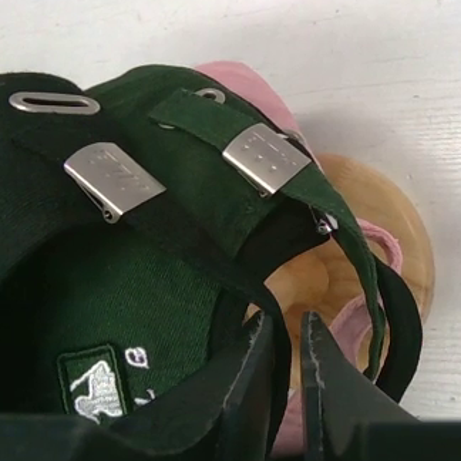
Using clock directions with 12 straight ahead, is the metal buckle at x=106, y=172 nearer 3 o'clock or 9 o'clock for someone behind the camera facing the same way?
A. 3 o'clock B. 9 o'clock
B.
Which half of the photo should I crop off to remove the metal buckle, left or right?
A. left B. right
A.
